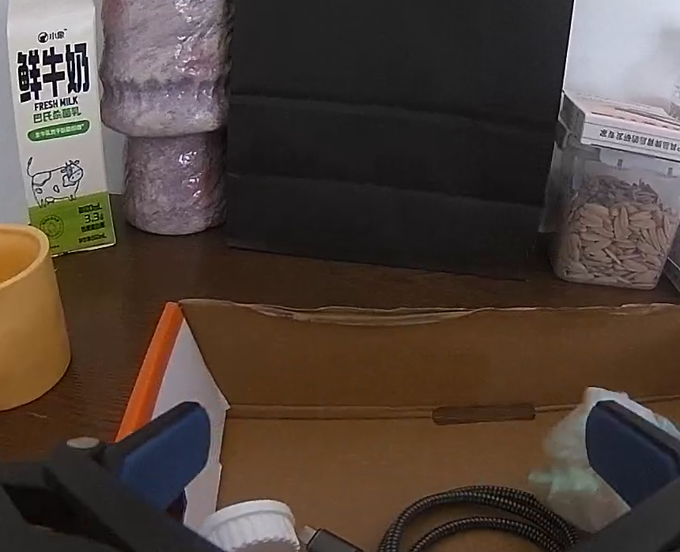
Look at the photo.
Prompt: Range to the white cap near (254, 534)? (Unit: m) Return JSON.
Response: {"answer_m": 0.200}

Prompt: how far away is the point at (370, 164) from the camera in this shot
(Unit: m) Return JSON.
Response: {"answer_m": 0.449}

Prompt: I want to know how far the point at (370, 164) is from the white cap near (254, 534). (Unit: m) Return JSON.
Response: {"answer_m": 0.312}

Prompt: Which is closer: the black paper bag near (402, 64), the point at (87, 410)? Return JSON.
Response: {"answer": "point at (87, 410)"}

